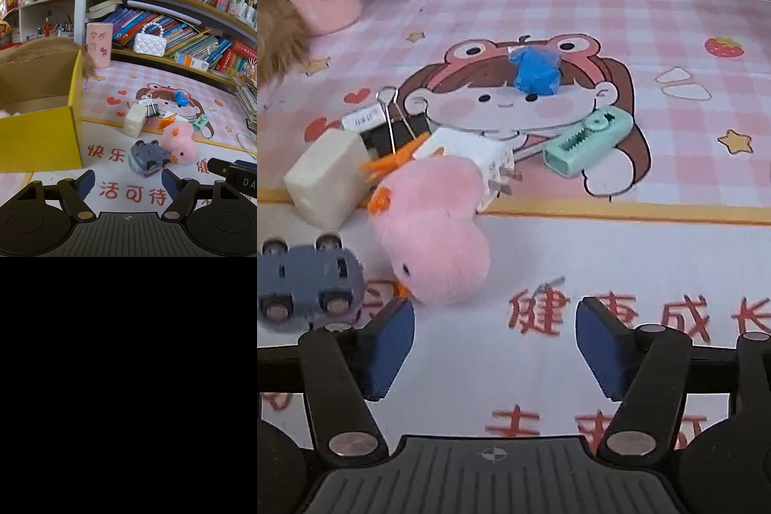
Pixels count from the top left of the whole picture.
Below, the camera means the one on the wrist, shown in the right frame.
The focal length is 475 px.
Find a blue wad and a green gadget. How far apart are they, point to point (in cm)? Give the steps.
Blue wad: pixel (537, 71), depth ≈ 34.7 cm
Green gadget: pixel (587, 140), depth ≈ 29.3 cm
Offset in the image plane ≈ 6.4 cm
Depth offset = 34.7 - 29.3 = 5.4 cm
Distance = √(offset in the image plane² + depth offset²) = √(6.4² + 5.4²) = 8.4 cm
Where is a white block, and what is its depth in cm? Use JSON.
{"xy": [324, 179], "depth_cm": 27.0}
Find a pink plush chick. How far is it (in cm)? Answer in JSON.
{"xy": [439, 235], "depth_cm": 21.7}
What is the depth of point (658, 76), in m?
0.359
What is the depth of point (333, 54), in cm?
47.2
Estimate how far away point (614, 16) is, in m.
0.446
